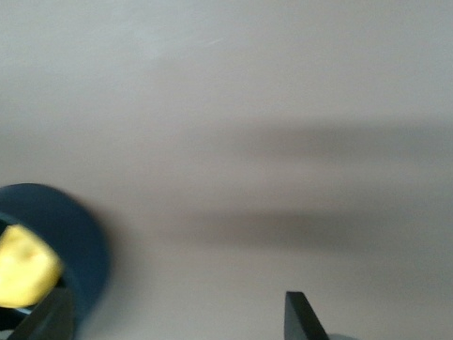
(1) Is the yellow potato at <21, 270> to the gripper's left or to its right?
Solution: left
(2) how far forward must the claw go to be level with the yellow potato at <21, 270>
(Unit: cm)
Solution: 16.6
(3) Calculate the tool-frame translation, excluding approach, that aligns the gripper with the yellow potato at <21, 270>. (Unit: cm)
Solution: left: 15.9 / down: 5.6
